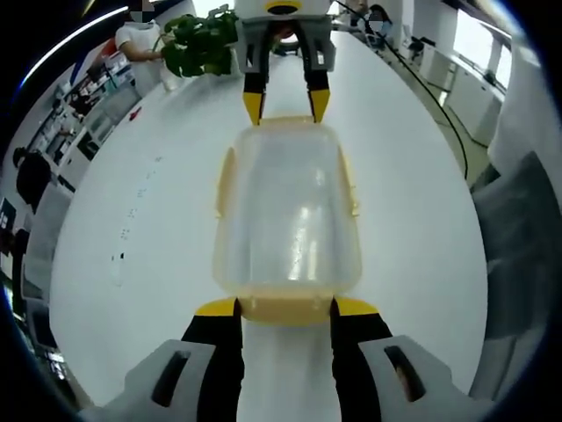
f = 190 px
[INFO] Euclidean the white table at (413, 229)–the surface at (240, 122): 0.342 m
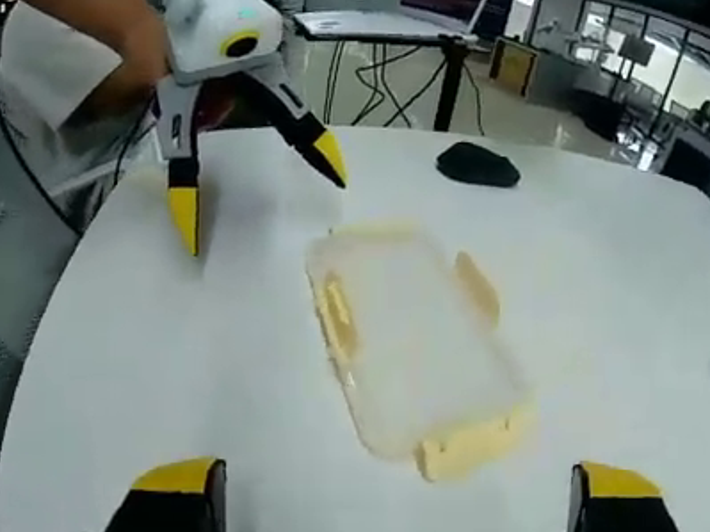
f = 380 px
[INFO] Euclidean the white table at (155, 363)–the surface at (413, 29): 0.583 m
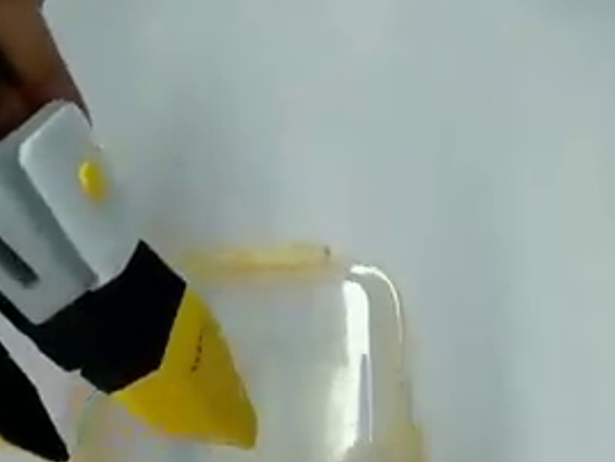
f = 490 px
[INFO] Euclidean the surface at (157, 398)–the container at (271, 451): 0.128 m
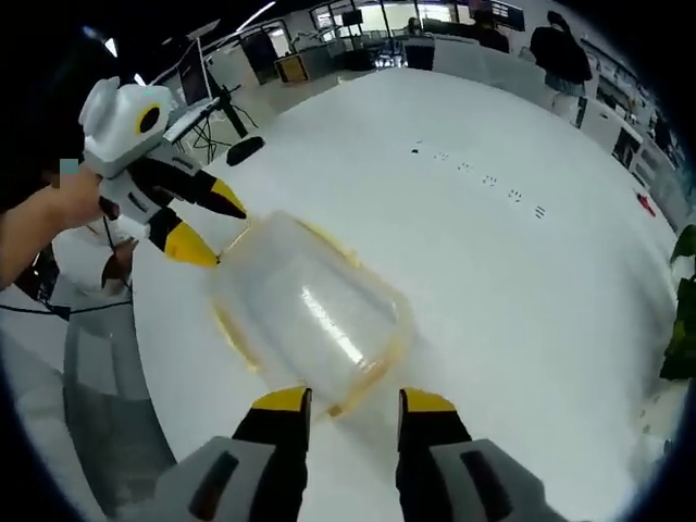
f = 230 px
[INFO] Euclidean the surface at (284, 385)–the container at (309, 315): 0.078 m
